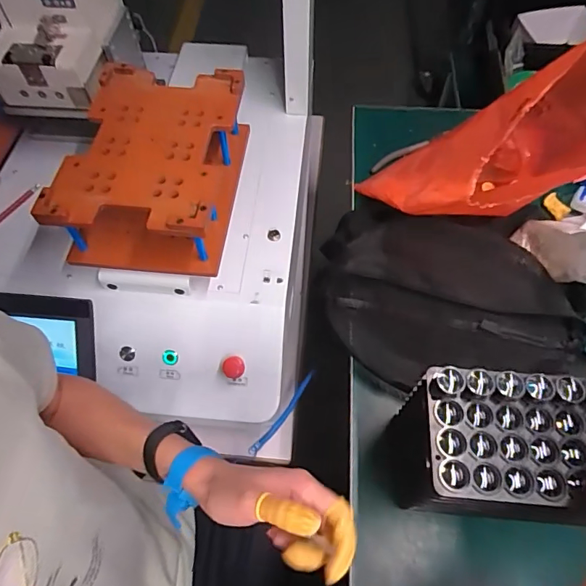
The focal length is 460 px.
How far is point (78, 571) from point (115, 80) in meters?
0.57

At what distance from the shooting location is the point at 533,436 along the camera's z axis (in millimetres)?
359

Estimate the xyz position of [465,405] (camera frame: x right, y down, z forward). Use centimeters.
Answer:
(14.0, 9.2, 37.1)

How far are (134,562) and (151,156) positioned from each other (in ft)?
1.43

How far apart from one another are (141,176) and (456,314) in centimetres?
40.1

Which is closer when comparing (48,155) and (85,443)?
(85,443)

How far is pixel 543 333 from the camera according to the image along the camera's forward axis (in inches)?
19.84

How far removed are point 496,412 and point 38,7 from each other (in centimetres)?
71.8

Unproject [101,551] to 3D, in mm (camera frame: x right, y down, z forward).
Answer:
(-150, 203, 359)

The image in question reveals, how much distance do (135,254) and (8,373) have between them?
0.29 metres

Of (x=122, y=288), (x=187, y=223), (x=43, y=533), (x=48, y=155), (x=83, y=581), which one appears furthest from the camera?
(x=48, y=155)

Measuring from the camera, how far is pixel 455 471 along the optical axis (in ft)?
1.14

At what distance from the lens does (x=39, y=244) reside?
652mm

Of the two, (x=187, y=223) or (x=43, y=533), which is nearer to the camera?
(x=43, y=533)

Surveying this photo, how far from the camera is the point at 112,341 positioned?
0.62m

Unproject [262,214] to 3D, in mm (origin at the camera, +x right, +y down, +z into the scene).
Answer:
(-45, -115, 670)

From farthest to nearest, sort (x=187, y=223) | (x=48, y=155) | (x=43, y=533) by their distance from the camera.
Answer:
(x=48, y=155)
(x=187, y=223)
(x=43, y=533)

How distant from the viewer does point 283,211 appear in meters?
0.67

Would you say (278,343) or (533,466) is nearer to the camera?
(533,466)

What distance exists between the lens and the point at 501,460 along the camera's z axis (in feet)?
1.15

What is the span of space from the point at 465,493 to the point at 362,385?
0.19 metres

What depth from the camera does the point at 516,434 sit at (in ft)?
1.18

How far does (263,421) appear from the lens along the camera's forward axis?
63.9 cm
